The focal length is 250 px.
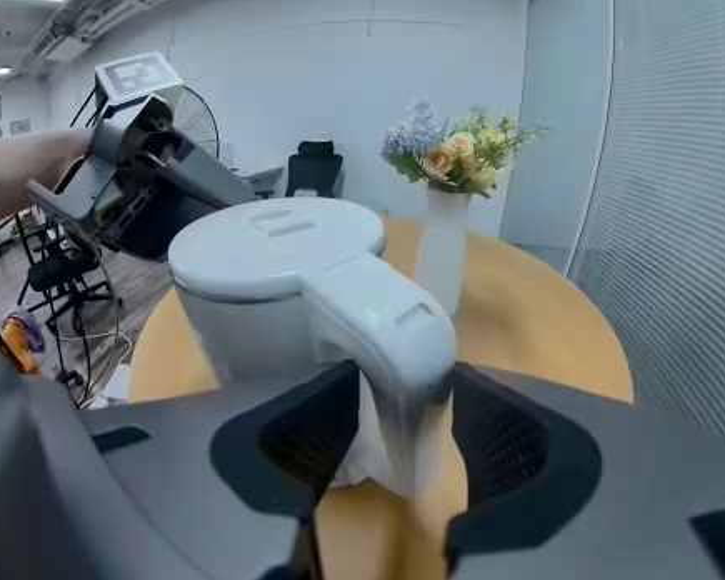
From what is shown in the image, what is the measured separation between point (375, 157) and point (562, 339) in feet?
7.16

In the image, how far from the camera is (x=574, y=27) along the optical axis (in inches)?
22.55

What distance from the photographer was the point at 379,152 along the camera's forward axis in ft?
6.78

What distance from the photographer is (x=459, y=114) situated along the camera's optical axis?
1.69 meters

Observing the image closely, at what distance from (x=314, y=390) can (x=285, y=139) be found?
2676 mm

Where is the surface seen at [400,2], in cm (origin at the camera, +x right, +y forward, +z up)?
(19.1, 128.0, 241.0)

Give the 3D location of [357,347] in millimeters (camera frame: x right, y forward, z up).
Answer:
(-2, 101, -23)

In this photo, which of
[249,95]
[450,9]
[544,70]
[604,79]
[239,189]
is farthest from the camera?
[249,95]

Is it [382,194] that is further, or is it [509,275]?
[382,194]

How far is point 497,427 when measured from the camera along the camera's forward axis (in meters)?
0.08

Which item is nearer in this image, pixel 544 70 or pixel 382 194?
pixel 544 70

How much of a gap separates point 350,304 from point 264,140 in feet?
9.15

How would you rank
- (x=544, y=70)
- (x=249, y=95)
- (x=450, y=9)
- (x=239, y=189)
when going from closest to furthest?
(x=239, y=189) < (x=544, y=70) < (x=450, y=9) < (x=249, y=95)

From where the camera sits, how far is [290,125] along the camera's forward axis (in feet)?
6.92

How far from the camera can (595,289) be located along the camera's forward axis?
816 mm

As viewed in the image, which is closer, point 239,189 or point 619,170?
point 239,189

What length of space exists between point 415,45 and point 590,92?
5.172ft

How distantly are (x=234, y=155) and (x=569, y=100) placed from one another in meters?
3.00

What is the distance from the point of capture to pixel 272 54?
1751mm

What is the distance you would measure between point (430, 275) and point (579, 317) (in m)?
0.34

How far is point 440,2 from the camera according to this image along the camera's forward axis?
1.20 meters

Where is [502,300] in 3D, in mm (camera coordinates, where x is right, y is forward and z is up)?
(292, 485, -32)

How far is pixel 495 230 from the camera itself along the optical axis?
199.8cm
